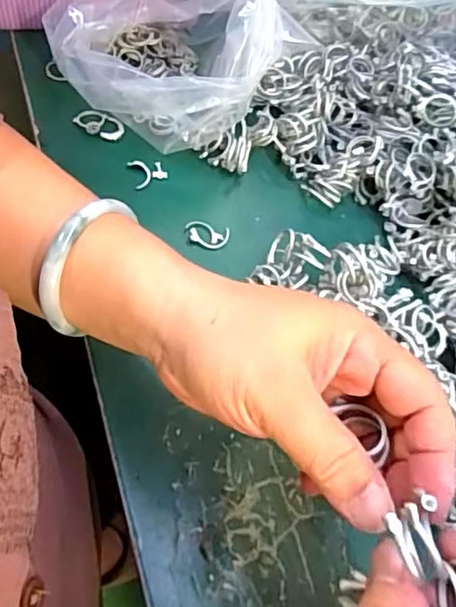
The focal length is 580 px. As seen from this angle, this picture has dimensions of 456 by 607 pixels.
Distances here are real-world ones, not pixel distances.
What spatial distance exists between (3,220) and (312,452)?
0.167m

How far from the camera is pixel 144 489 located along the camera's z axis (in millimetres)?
322

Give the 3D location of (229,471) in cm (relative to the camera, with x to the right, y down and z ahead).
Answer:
(-0.2, 8.2, 33.2)

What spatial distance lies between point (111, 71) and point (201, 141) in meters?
0.083

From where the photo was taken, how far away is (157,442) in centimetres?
33.0

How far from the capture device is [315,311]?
239 mm

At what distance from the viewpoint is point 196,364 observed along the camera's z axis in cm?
23.0

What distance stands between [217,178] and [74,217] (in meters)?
0.178

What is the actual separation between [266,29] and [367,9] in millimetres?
141

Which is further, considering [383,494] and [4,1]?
[4,1]

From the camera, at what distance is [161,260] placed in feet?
0.815

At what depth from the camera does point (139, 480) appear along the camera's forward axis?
32.3cm

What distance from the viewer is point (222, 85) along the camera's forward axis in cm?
36.8

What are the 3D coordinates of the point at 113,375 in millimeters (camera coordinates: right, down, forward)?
(-67, 38, 342)

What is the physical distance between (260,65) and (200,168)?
0.280 ft

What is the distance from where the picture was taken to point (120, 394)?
338 millimetres

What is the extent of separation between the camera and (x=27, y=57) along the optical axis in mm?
435

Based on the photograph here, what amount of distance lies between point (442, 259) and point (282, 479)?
0.550 ft

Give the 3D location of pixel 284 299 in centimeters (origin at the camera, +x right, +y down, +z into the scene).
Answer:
(2.1, -0.4, 24.2)
